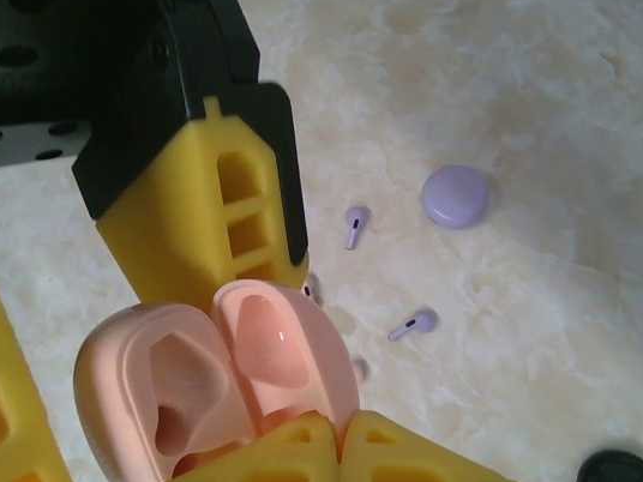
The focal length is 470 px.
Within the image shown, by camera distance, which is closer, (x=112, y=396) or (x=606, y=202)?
(x=112, y=396)

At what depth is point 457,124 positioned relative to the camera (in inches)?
15.12

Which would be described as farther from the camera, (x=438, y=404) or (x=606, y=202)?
(x=606, y=202)

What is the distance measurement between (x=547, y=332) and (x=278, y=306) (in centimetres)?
29.5

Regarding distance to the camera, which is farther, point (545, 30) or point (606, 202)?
point (545, 30)

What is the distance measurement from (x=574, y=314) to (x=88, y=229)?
1.278 feet

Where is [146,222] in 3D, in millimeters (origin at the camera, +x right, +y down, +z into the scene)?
(-39, -4, 106)

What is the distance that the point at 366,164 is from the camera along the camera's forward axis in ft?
1.263

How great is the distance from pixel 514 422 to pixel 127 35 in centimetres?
31.5

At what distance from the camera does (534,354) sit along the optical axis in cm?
31.8

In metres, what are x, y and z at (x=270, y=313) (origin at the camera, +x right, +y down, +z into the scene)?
(-0.009, 0.013, 0.087)

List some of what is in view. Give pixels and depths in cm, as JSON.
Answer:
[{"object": "closed lilac round case", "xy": [457, 196], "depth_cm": 34.3}]

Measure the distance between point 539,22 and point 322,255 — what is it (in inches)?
10.88

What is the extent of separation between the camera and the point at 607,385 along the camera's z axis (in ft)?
0.996

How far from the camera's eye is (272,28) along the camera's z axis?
446 millimetres

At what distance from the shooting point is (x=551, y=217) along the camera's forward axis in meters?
0.347

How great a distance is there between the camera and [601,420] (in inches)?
11.71

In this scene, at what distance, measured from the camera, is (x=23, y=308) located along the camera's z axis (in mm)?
391
